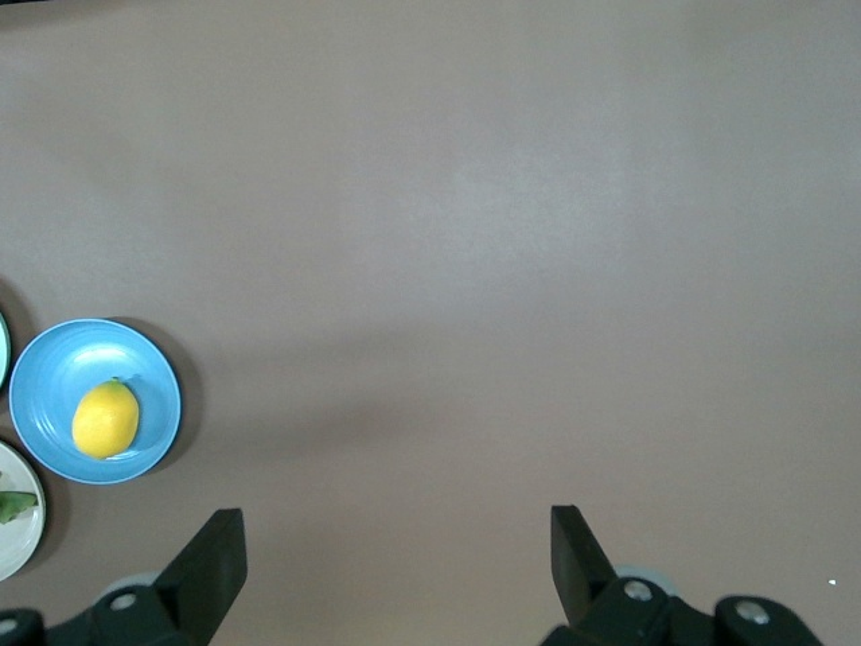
Q: Test: the blue plate at <54, 365> width greater than 5.7 inches? Reply YES or NO.
A: YES.
Q: How much jaw opening does the lemon at <106, 419> require, in inches? Round it.
A: 3
